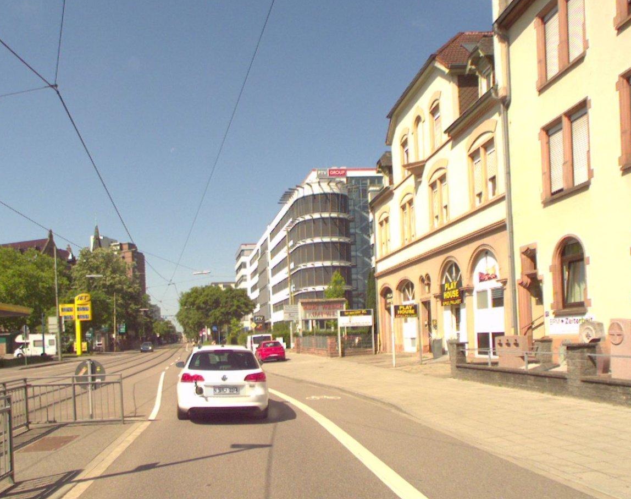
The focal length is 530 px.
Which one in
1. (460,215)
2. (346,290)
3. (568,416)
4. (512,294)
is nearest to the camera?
(568,416)

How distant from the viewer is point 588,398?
34.5 feet

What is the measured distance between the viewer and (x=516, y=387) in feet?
42.6

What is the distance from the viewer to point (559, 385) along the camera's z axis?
1143 centimetres

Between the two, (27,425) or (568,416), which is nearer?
(27,425)

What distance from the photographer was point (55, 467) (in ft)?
18.8

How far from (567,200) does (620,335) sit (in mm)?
4134

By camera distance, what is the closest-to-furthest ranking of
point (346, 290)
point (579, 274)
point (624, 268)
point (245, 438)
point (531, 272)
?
point (245, 438), point (624, 268), point (579, 274), point (531, 272), point (346, 290)

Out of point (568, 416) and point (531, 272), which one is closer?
point (568, 416)

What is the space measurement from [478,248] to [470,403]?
11.2m

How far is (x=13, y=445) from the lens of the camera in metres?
5.09

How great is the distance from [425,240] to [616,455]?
2038 cm

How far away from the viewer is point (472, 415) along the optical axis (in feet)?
32.6

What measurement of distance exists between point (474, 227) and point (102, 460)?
1836 centimetres

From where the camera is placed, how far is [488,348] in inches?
643

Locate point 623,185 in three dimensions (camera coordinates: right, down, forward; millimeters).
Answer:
(7145, -1352, 14625)

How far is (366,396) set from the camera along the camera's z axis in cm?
1349

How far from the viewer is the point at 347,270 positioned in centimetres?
7126

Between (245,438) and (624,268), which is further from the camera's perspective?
(624,268)

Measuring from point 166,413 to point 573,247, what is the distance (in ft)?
39.5

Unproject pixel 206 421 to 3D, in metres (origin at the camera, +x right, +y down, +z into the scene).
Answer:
(-2.04, 3.14, 9.41)

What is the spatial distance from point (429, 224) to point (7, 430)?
23.5 metres

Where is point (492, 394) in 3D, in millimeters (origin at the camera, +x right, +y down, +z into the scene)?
(3774, 3167, 12115)
